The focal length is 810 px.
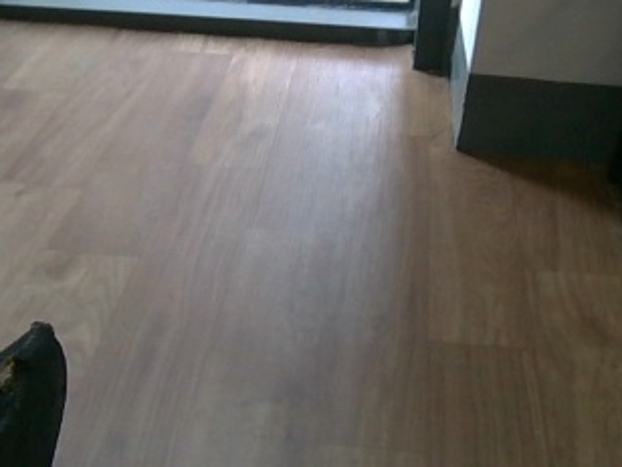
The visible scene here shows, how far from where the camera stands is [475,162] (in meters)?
1.04

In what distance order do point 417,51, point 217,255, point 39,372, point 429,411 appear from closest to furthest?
point 39,372 → point 429,411 → point 217,255 → point 417,51

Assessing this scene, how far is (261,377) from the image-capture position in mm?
755

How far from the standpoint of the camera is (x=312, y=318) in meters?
0.81

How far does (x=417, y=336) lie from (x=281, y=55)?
25.79 inches

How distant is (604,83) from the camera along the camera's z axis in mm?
1004

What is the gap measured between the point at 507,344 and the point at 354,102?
50.4 cm

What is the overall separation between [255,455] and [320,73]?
0.71 metres

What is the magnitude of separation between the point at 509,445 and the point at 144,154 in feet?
1.97

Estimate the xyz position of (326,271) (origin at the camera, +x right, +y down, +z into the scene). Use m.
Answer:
(0.016, 0.040, 0.868)

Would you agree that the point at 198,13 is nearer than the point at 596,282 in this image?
No

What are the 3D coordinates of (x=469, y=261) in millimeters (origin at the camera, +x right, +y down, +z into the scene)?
(173, 30, 882)

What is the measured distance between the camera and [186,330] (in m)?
0.80

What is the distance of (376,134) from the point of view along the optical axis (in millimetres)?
1096

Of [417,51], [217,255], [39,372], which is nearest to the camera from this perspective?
[39,372]

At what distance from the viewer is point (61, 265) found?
87.8cm

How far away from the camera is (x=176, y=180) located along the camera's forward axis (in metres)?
1.01

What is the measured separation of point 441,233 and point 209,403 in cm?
34.1

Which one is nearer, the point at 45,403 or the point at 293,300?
the point at 45,403

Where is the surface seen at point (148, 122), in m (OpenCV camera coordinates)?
(-0.228, -0.157, 1.126)

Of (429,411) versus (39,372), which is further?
(429,411)

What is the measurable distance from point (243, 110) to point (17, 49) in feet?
1.47

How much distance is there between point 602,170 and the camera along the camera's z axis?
3.356 feet
